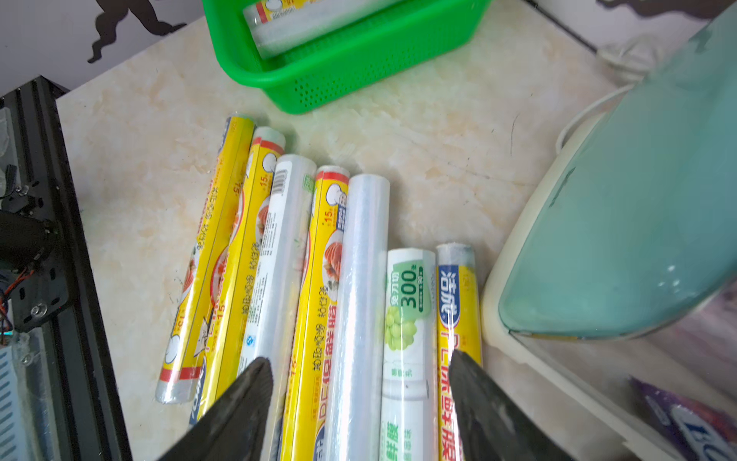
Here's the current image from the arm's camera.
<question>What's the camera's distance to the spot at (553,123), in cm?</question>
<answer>Estimated at 32.5 cm.</answer>
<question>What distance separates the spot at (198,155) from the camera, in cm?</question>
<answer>The camera is 36.7 cm from the spot at (198,155).</answer>
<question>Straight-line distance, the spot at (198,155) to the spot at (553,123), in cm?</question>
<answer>Straight line: 47.7 cm.</answer>
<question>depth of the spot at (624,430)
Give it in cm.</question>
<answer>Close to 19.8 cm.</answer>
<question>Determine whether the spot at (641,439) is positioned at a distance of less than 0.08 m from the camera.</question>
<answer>No</answer>
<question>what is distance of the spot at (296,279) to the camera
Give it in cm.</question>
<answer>About 26.6 cm.</answer>
